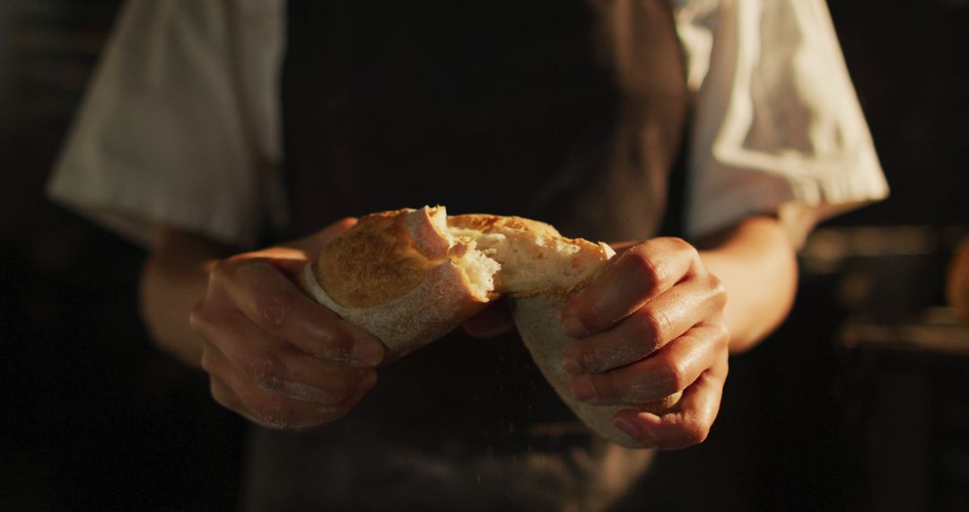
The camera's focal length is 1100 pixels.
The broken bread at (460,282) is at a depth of 48.6 cm.
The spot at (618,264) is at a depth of 48.7 cm.
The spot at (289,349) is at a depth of 51.6 cm.
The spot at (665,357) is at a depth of 49.4 cm.
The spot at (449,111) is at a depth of 69.0 cm.
